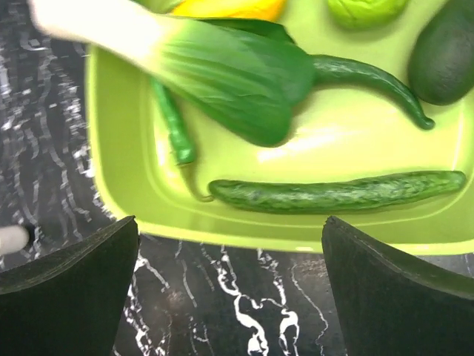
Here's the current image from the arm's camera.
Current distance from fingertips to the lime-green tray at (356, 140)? 20.3 cm
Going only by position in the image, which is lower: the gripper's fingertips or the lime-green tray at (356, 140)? the gripper's fingertips
